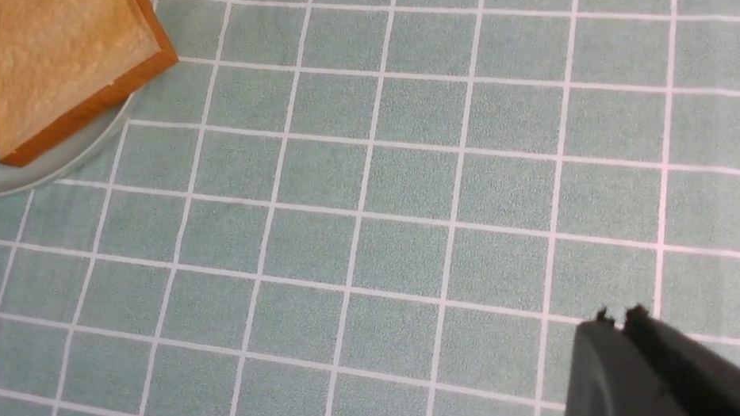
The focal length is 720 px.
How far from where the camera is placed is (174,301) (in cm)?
40.7

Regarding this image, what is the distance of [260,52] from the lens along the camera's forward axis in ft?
1.454

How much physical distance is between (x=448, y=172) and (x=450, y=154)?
11 mm

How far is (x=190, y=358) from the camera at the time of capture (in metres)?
0.395

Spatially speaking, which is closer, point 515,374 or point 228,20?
point 515,374

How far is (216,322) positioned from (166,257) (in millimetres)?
51

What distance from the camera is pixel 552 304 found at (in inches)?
14.46

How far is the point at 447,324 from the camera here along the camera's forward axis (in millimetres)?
375

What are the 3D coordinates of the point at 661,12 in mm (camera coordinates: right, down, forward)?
(158, -107, 399)

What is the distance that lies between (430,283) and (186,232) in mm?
146

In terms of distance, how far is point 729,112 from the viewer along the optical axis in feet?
1.237

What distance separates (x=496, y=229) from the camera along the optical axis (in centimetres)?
38.4

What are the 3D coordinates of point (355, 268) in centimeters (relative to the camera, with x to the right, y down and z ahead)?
(-0.8, 3.3, 39.2)

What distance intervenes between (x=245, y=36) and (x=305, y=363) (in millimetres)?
207

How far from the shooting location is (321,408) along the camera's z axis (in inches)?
14.73

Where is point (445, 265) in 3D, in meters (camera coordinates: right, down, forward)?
(0.040, 0.030, 0.383)

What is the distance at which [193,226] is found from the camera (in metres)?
0.418

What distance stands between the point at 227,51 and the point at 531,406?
0.273 metres
